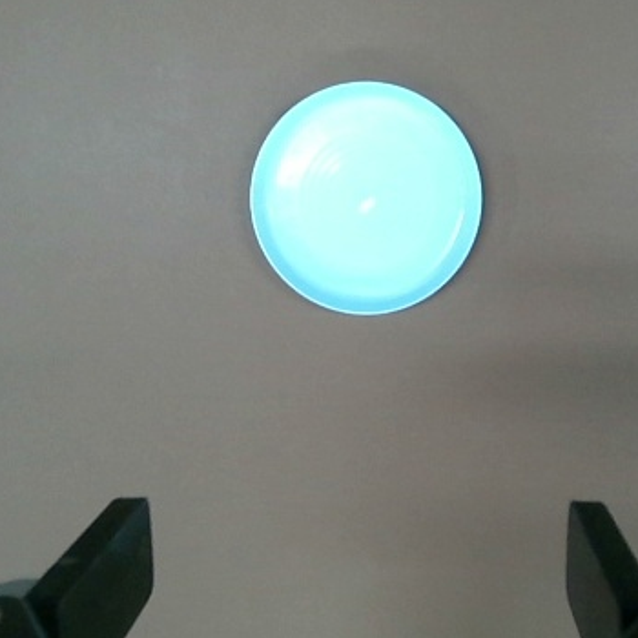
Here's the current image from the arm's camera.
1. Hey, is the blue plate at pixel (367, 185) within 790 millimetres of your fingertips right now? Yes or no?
Yes
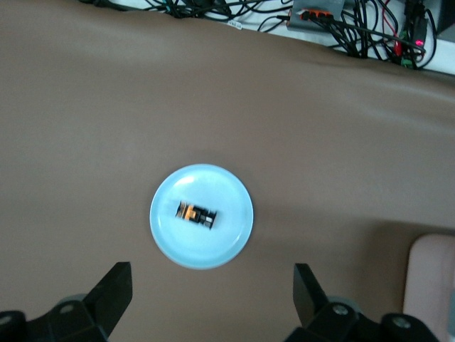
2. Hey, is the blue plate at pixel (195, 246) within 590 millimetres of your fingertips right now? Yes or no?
Yes
